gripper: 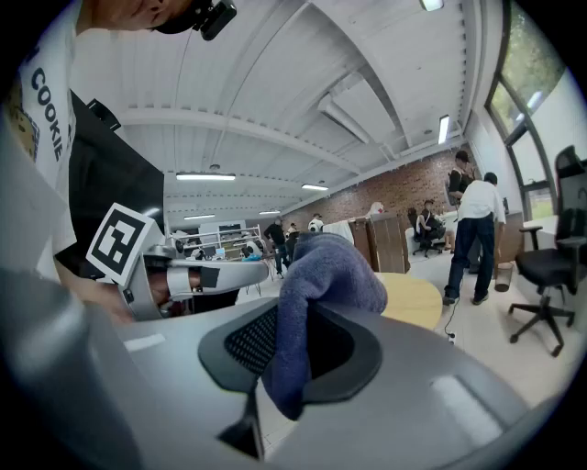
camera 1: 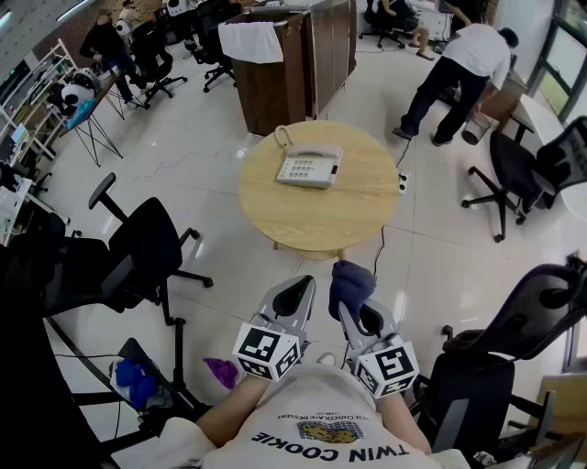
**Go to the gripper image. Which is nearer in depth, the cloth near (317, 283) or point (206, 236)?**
The cloth near (317, 283)

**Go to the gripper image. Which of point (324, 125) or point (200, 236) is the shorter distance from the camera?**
Point (324, 125)

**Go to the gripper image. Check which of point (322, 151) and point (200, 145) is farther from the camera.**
Point (322, 151)

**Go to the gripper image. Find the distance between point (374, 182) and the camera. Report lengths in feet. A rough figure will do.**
13 ft

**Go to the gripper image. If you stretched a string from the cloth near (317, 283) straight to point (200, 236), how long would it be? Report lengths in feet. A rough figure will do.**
20 ft

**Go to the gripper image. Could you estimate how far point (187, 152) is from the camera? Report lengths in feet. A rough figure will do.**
6 ft

